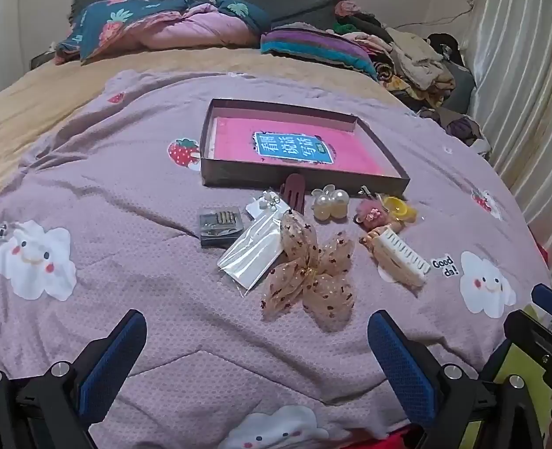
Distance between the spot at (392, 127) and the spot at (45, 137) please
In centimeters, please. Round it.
76 centimeters

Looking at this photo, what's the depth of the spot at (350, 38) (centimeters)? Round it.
143 centimeters

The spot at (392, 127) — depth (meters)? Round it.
0.62 meters

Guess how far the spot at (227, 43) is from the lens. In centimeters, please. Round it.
116 centimeters

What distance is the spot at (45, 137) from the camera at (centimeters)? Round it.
32 centimeters

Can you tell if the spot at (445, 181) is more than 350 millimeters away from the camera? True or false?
true

